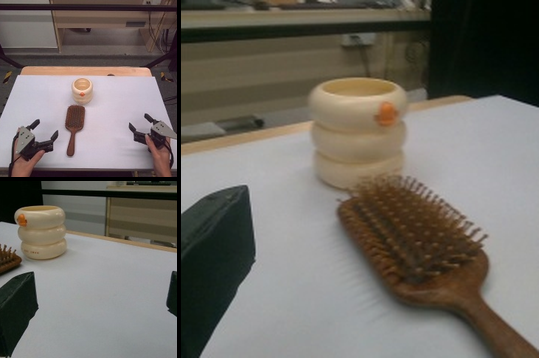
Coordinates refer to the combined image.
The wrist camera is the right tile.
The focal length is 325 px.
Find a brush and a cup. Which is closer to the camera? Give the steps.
Brush: pixel (417, 242), depth ≈ 23.2 cm
Cup: pixel (359, 130), depth ≈ 30.5 cm
Depths: 23.2 < 30.5
Closer to the camera: brush
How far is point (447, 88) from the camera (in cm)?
147.4
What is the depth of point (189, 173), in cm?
37.3
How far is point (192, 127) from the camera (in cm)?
136.3
